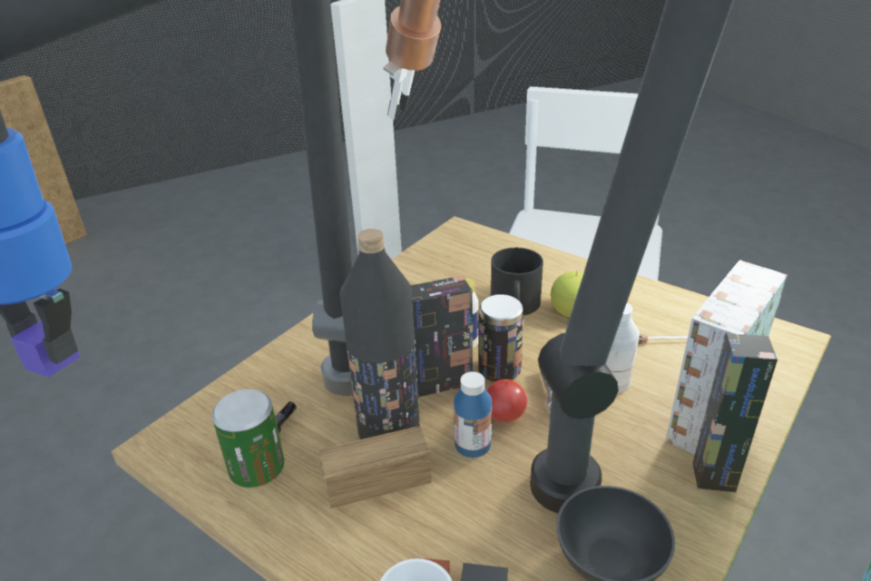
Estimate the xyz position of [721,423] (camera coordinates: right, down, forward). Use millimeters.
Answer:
(333, 155, 808)

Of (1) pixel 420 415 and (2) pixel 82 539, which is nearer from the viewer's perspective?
(1) pixel 420 415

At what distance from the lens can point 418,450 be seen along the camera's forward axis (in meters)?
0.866

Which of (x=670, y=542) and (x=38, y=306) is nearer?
(x=38, y=306)

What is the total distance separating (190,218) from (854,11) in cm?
343.5

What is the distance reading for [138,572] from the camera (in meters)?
1.693

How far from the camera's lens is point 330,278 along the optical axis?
0.942 meters

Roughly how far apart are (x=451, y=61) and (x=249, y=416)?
3.511 m

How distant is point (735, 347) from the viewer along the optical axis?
0.766 meters

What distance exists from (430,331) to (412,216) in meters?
2.245

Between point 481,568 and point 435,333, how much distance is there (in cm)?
33.6

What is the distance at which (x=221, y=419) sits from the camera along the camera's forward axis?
0.847 m

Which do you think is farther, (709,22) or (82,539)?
(82,539)

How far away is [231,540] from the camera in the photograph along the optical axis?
2.732 feet

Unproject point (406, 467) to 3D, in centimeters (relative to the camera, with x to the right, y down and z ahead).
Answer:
(-3.6, 22.1, 86.7)

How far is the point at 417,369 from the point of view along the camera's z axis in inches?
39.34

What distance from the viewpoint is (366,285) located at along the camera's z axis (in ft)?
2.660
